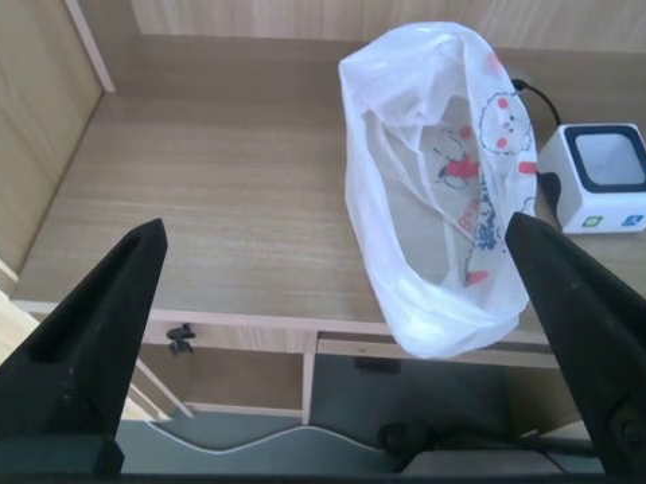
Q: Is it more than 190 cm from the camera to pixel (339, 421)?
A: no
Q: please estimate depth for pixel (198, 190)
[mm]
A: 525 mm
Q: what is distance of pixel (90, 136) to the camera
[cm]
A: 56.3 cm
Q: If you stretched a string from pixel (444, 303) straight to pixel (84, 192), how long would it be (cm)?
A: 42.1 cm
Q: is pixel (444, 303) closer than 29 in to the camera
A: yes
